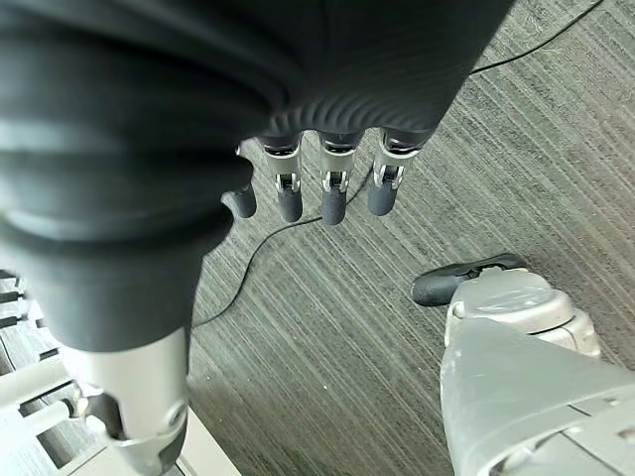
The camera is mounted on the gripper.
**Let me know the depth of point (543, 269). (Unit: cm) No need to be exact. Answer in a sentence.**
In camera coordinates, point (543, 269) has a depth of 56 centimetres.

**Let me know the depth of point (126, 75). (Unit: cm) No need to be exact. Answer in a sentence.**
In camera coordinates, point (126, 75) has a depth of 4 centimetres.

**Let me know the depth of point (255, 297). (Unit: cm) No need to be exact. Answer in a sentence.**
In camera coordinates, point (255, 297) has a depth of 72 centimetres.

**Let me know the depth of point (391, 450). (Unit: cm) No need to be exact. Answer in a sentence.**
In camera coordinates, point (391, 450) has a depth of 67 centimetres.

